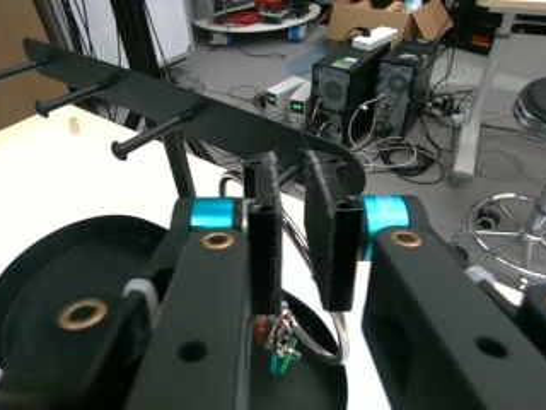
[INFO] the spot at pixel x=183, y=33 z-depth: 2.20 m
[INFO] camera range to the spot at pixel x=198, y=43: 2.71 m
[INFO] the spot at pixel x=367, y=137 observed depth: 1.63 m
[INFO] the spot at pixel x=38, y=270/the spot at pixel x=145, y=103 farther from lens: The spot at pixel x=38, y=270
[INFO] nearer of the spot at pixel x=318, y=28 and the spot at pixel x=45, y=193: The spot at pixel x=45, y=193
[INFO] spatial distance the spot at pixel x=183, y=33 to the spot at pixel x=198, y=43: 0.54 m
